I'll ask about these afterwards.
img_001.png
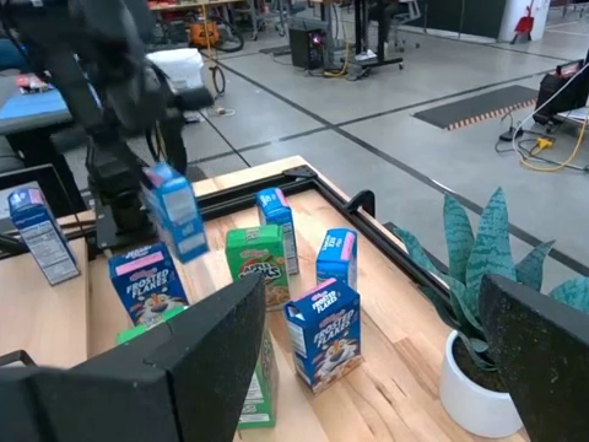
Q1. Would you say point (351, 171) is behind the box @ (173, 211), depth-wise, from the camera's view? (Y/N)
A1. Y.

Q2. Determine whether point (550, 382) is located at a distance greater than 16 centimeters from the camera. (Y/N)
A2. N.

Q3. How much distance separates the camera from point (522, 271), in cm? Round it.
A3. Roughly 37 centimeters.

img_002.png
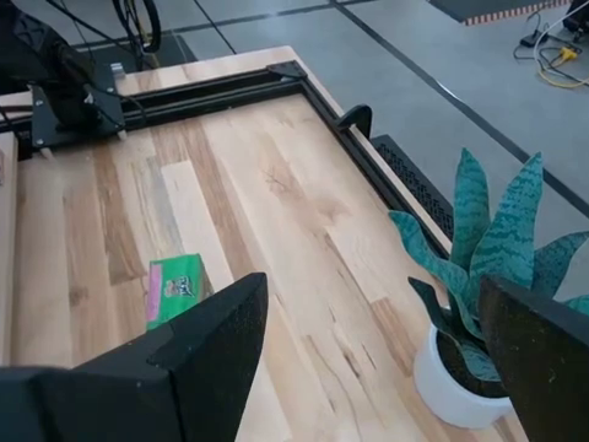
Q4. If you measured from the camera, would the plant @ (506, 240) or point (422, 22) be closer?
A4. The plant @ (506, 240).

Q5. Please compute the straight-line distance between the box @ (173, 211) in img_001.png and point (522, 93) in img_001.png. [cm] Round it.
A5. Roughly 448 centimeters.

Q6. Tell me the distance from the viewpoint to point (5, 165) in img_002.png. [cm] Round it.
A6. Roughly 55 centimeters.

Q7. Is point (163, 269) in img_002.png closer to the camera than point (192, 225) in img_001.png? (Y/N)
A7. Y.

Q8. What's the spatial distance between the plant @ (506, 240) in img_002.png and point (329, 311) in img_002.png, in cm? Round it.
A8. Roughly 22 centimeters.

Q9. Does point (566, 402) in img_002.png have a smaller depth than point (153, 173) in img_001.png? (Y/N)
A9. Y.

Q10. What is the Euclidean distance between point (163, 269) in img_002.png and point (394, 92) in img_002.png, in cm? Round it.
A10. Roughly 214 centimeters.

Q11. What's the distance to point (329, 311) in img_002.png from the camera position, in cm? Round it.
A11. Roughly 44 centimeters.

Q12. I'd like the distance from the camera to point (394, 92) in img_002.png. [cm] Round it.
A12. Roughly 221 centimeters.

